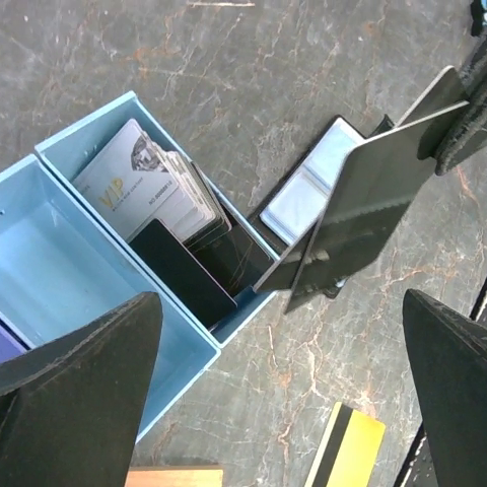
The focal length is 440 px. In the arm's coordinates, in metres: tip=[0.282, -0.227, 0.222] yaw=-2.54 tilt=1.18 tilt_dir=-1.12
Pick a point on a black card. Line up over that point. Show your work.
Black card: at (370, 198)
Where the gripper would land: (209, 330)
Gap right in the picture ≈ 0.019 m
Gap up in the picture ≈ 0.028 m
Picture right, in the arm's axes = (cos(yaw), sin(yaw)) = (cos(-2.54), sin(-2.54)) = (-0.824, -0.566)
Picture up, in the arm's axes = (-sin(yaw), cos(yaw)) = (0.566, -0.824)
Move = gap right × picture right + gap up × picture up = 0.019 × (-0.824, -0.566) + 0.028 × (0.566, -0.824) = (0.000, -0.034) m
Target = tip + move = (0.282, -0.227) + (0.000, -0.034) = (0.282, -0.261) m
Length of the move = √(0.000² + (-0.034)²) = 0.034 m
Already lined up (within 0.02 m)? 0.034 ≥ 0.02, so no
